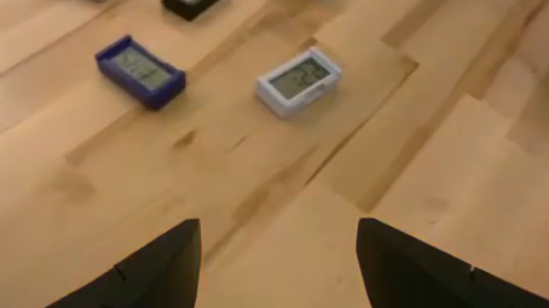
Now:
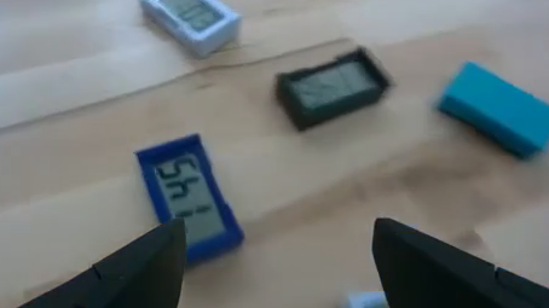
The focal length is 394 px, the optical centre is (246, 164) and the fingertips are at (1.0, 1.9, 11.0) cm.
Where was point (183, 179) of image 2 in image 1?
[132, 61]
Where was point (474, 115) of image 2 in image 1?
out of view
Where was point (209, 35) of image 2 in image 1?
out of view
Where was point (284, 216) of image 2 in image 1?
[203, 64]
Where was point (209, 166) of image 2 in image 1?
[144, 50]
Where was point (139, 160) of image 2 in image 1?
[98, 61]
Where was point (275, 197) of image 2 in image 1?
[192, 57]
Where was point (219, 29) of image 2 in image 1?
out of view
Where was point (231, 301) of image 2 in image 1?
[194, 114]
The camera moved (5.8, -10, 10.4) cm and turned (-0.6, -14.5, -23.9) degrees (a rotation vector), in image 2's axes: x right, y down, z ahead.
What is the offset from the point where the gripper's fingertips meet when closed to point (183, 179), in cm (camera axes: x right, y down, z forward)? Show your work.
In image 1: (132, 61)
Lens distortion: small
Without the rotation = (132, 61) rotated by (0.6, 14.5, 23.9) degrees = (282, 43)
Shift in y = 43 - 179 = -136 px
Pixels from centre = 43 - 164 = -121 px
Depth = (focal length * move down - pixels from centre * move ahead) / shift = (394 * (-10) - (-121) * 10.4) / (-136) = (-3940 - (-1258.4)) / (-136) = -2681.6 / (-136) = 19.7 cm
Right of the camera = (x - centre x) * depth / focal length = (183 - 246) * 19.7 / 394 = -3.1 cm
Down from the camera = (y - centre y) * depth / focal length = (179 - 164) * 19.7 / 394 = 0.8 cm
Offset = (right, down, depth) - fingertips = (-3.1, 0.8, 19.7) - (1.0, 1.9, 11.0) = (-4.1, -1.1, 8.7) cm
Would the fingertips close on that exact spot? no
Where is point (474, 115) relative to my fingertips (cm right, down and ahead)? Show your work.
In image 1: out of view, so can't triangulate
Depth: about 22.9 cm
Right of the camera: about 13.4 cm
Down from the camera: about -2.9 cm
Offset = (right, down, depth) - fingertips = (13.4, -2.9, 22.9) - (1.0, 1.9, 11.0) = (12.4, -4.8, 11.9) cm
Would the fingertips close on that exact spot? no
